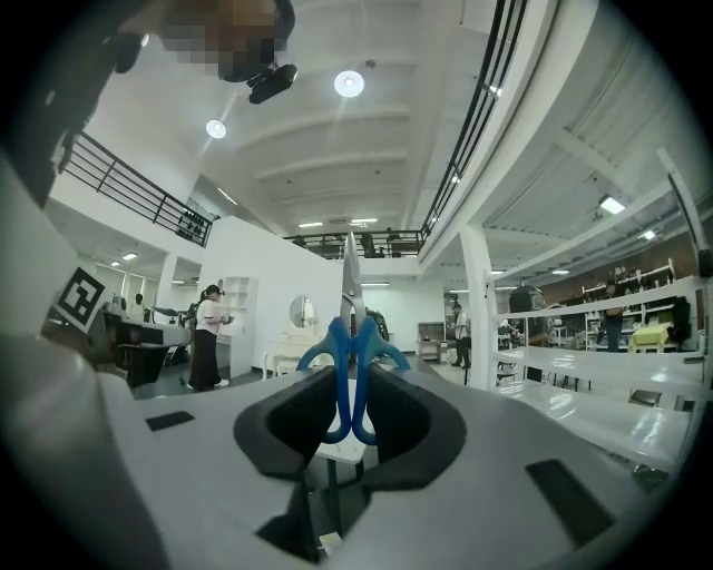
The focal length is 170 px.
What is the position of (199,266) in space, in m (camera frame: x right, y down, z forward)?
(-4.231, -0.401, 3.672)

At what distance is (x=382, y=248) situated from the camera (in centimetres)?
499.0

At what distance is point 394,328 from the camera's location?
16.836ft

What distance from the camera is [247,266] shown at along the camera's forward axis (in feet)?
10.945

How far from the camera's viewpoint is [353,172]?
542.4 cm

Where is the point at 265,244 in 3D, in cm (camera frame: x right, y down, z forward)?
(-193.3, -81.0, 340.9)

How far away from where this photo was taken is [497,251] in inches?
117.76

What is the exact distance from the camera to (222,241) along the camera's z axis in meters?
3.616

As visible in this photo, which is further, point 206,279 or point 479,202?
point 206,279

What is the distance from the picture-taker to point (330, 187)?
609.4 centimetres

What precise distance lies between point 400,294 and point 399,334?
4.217ft

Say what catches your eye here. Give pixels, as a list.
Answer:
- scissors [337,353]

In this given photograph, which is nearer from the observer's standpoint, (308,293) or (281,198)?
(308,293)

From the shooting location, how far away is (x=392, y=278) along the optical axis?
5477 mm

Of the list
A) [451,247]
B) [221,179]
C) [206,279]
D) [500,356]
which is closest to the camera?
[500,356]

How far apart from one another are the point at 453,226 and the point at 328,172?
16.464ft

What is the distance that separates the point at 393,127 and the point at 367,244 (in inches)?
143.40

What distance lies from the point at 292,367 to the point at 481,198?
11.617 feet
